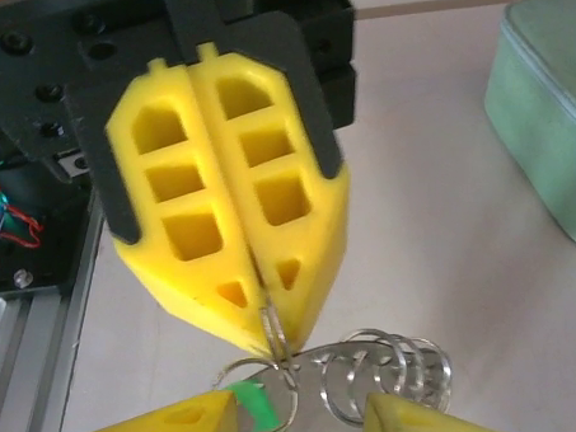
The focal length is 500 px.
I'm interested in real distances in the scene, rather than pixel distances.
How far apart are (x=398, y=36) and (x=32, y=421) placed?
525 millimetres

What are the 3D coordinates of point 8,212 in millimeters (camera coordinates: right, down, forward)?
(-225, -2, 404)

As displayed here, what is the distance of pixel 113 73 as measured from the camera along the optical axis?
111 mm

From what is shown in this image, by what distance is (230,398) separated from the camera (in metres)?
0.09

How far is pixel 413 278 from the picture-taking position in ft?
1.16

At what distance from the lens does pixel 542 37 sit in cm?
38.6

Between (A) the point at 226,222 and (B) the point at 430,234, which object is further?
(B) the point at 430,234

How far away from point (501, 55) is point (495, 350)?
25.0 cm

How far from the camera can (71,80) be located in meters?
0.13

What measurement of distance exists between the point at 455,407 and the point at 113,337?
9.00 inches

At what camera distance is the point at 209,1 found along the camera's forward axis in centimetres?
11.3

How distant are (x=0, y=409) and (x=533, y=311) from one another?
353 millimetres

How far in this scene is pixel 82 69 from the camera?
12.5cm

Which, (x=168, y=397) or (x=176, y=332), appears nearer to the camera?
(x=168, y=397)

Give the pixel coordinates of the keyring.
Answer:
(403, 366)

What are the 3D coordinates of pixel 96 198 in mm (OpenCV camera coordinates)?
(-168, -15, 439)

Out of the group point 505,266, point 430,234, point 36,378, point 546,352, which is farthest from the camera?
point 430,234

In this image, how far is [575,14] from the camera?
406mm
